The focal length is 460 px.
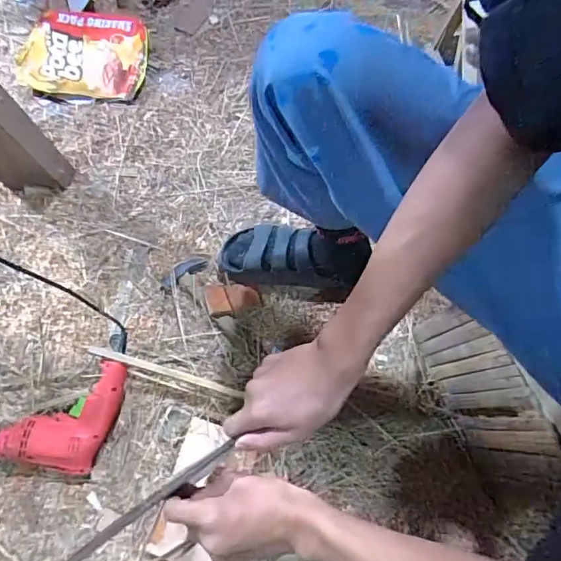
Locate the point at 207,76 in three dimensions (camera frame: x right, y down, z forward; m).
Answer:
(-0.167, -0.461, 0.986)

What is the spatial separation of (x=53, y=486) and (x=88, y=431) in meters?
0.114

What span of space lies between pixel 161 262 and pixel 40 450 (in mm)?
358

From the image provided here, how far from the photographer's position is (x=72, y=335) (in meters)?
0.775

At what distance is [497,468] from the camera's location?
675 millimetres

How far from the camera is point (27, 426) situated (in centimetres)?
69.6

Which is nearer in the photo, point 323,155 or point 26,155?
point 323,155

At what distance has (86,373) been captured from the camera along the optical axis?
2.444 ft

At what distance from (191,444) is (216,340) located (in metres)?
0.167

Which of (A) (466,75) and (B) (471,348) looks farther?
(A) (466,75)

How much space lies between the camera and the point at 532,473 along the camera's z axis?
1.933ft

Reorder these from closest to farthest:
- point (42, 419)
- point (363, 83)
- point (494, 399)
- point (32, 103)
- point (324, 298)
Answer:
point (363, 83) → point (494, 399) → point (42, 419) → point (324, 298) → point (32, 103)

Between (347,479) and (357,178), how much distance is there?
19.96 inches

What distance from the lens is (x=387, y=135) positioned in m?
0.386

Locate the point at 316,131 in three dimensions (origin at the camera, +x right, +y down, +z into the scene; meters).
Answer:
(0.029, -0.126, 0.382)

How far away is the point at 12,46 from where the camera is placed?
1006 mm

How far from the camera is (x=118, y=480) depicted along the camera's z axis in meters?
0.730

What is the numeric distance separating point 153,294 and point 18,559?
44.5 cm

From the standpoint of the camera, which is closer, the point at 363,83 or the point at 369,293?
the point at 363,83

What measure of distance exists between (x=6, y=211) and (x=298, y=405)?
708 mm

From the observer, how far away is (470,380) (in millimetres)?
657

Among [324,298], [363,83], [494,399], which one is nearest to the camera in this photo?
[363,83]

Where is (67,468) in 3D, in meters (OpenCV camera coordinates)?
(-0.328, 0.284, 0.695)
